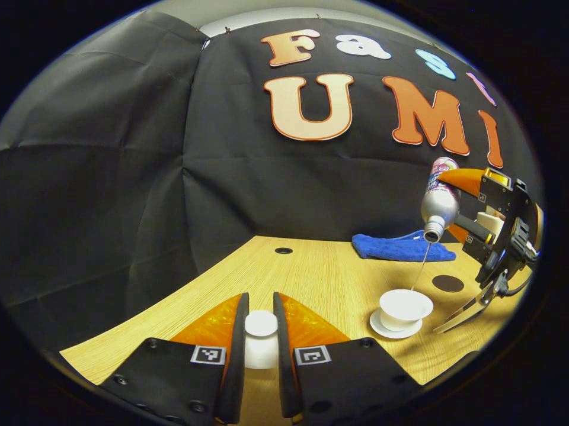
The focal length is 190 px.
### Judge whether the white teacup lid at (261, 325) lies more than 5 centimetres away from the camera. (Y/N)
Y

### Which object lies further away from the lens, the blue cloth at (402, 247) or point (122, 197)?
Of the blue cloth at (402, 247) and point (122, 197), the more remote from the camera is the blue cloth at (402, 247).

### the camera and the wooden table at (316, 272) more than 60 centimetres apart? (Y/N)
N

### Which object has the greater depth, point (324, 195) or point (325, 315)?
Between point (324, 195) and point (325, 315), the object deeper in the scene is point (324, 195).

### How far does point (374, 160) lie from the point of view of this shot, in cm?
The distance from the camera to point (374, 160) is 56.6 centimetres.

